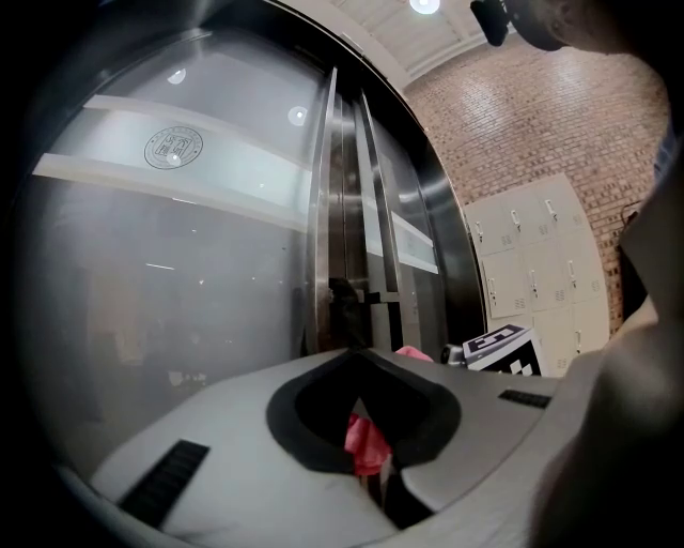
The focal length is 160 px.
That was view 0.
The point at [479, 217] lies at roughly 0.99 metres from the camera.
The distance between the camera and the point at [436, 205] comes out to 1.07 metres.
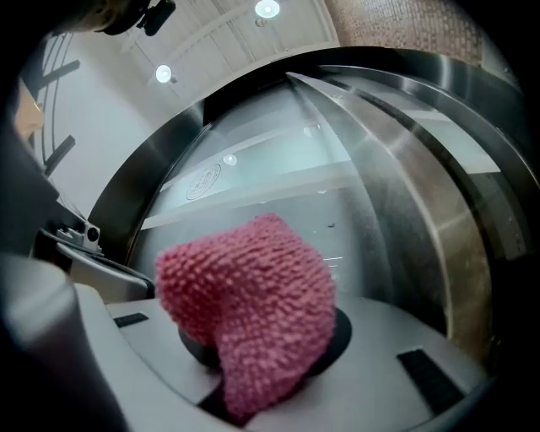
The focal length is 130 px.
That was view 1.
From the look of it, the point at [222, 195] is 0.24 metres from the camera.
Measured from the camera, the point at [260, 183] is 0.22 metres away.
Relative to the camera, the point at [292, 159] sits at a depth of 0.21 metres.
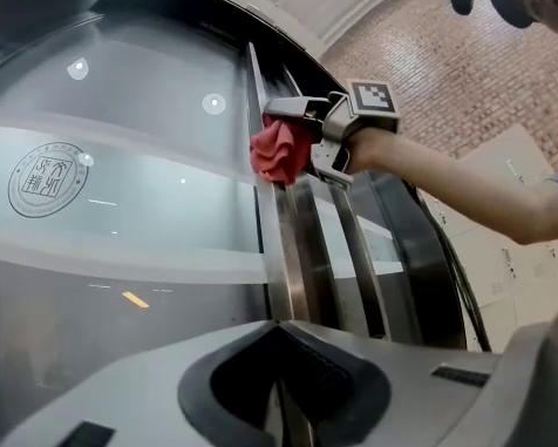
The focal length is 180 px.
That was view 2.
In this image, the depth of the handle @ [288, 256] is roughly 0.21 metres.
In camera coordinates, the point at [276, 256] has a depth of 0.22 metres.
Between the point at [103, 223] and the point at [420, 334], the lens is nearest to the point at [103, 223].
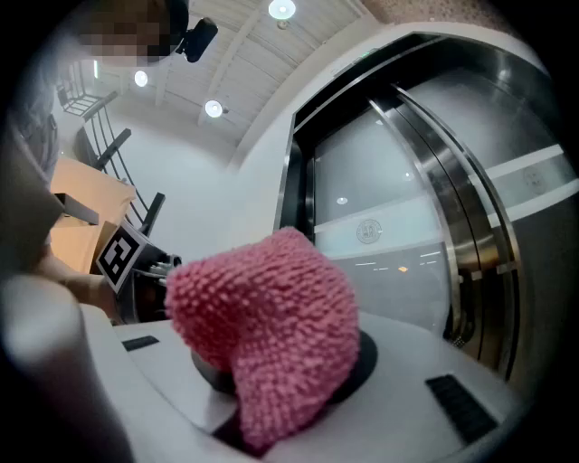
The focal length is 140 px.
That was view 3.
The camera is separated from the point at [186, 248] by 2.79 metres.
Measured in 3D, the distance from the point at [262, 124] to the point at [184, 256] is 4.19 metres.
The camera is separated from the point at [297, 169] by 1.15 metres.
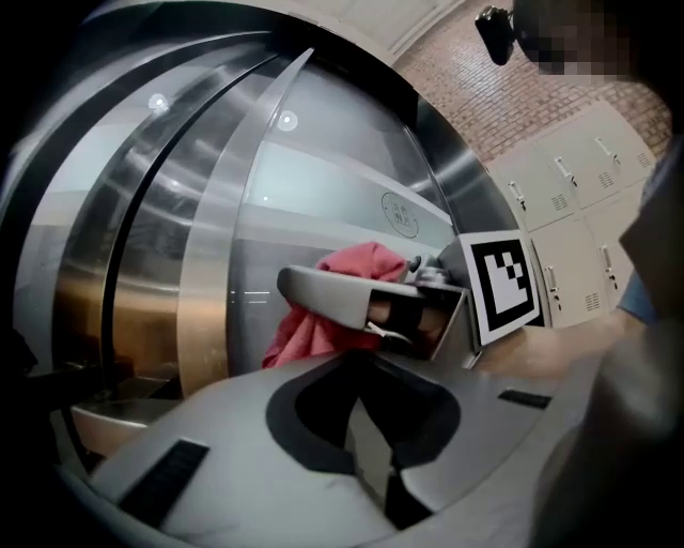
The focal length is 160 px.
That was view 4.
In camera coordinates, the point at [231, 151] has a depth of 0.16 metres.
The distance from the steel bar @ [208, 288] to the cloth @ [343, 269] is 0.12 metres.
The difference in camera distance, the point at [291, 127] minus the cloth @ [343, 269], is 0.13 metres.
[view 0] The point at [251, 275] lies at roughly 0.27 metres from the camera.
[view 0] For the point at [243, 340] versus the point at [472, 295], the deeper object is the point at [472, 295].
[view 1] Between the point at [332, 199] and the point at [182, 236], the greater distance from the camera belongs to the point at [182, 236].
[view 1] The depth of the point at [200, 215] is 0.24 metres.
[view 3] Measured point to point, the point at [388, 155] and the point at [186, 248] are 3.80 metres apart.
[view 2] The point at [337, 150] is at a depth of 0.22 metres.
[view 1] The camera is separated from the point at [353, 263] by 0.10 metres.
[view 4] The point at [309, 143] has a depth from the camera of 0.27 metres.
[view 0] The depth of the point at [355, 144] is 0.60 metres.
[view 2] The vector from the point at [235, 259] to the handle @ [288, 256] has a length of 0.10 metres.
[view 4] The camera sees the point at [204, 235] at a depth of 0.12 metres.
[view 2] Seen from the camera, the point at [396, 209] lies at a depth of 0.99 metres.
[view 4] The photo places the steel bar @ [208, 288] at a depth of 0.12 metres.
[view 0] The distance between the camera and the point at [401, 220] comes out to 0.76 metres.
